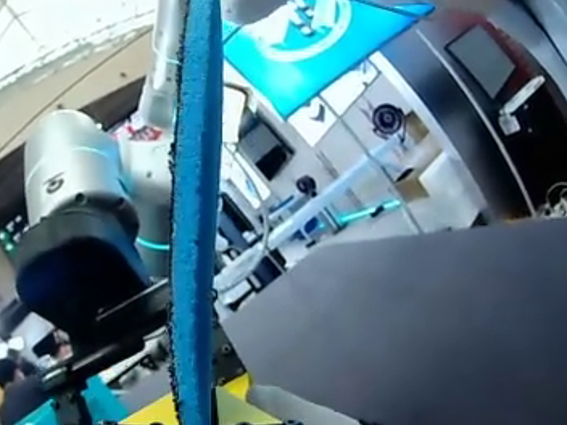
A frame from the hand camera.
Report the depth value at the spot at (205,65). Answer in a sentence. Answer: The range from the camera to the spot at (205,65) is 7.7 cm.
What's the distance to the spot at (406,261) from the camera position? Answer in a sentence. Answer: The estimated depth of the spot at (406,261) from the camera is 46.9 cm.
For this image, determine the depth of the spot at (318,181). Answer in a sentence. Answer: The range from the camera to the spot at (318,181) is 509.4 cm.
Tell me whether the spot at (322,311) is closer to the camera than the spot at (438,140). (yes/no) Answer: yes
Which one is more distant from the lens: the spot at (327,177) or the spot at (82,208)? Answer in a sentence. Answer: Seen from the camera, of the spot at (327,177) and the spot at (82,208) the further one is the spot at (327,177).
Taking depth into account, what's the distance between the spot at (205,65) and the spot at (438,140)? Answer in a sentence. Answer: A straight line from the spot at (205,65) to the spot at (438,140) would be 198.3 cm long.
